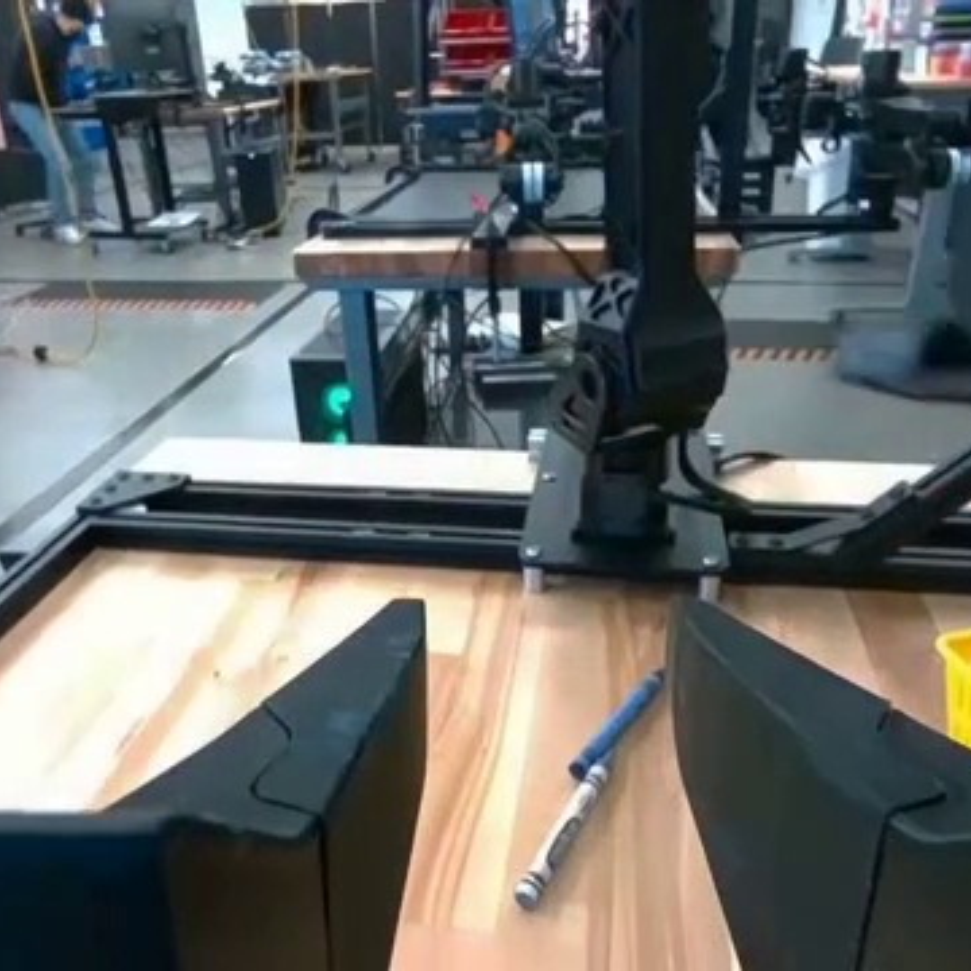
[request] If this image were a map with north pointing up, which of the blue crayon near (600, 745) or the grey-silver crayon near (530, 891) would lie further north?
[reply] the blue crayon
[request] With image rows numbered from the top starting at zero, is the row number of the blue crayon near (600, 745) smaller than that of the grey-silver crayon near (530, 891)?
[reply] yes
